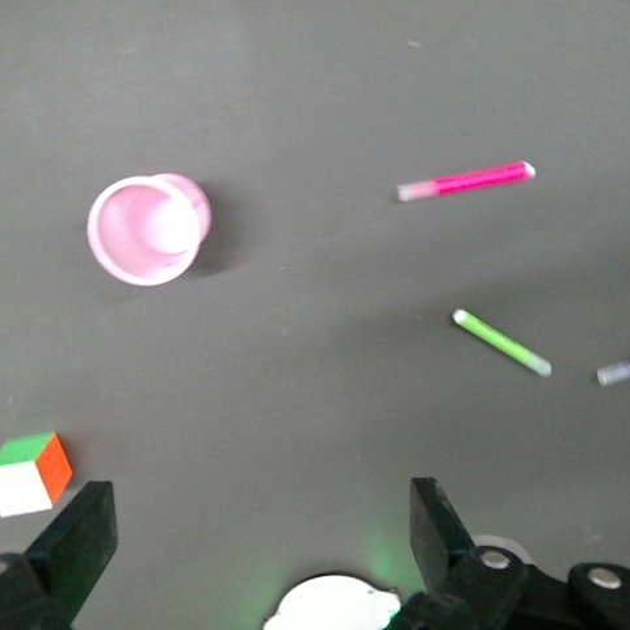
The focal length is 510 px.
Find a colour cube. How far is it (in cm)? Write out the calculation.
Position in the image: (26, 473)
Edges: (16, 440), (39, 511)
Apparent span = √((39 − 16)² + (511 − 440)²) = 75 px
True span ≈ 8.7 cm
Distance = focal length × true span / apparent span = 510 × 8.7 / 75 = 59.2 cm
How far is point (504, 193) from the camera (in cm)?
51.9
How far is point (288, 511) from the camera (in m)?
0.642
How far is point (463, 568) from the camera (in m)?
0.103
